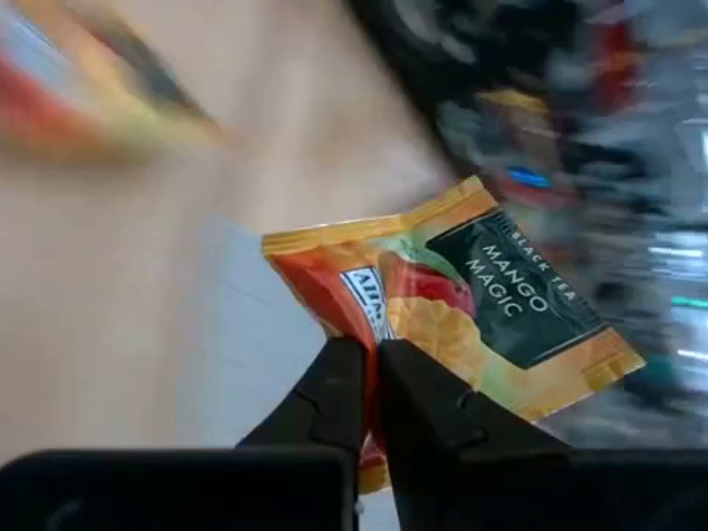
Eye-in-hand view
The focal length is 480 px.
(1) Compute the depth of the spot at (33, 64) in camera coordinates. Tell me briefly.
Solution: 13.7 cm, roughly.
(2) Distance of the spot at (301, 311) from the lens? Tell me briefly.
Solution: It's 22.5 cm away.
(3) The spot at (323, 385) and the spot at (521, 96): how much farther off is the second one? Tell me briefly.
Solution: Around 34.9 cm deeper.
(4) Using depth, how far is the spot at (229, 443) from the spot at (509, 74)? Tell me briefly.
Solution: Close to 39.0 cm.
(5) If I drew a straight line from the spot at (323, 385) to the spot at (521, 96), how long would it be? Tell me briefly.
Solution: Around 41.5 cm, point to point.
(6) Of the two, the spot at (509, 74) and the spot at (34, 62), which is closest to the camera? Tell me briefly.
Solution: It looks like the spot at (34, 62) is nearer.
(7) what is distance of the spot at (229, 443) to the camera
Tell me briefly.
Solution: I'd say 16.6 cm.
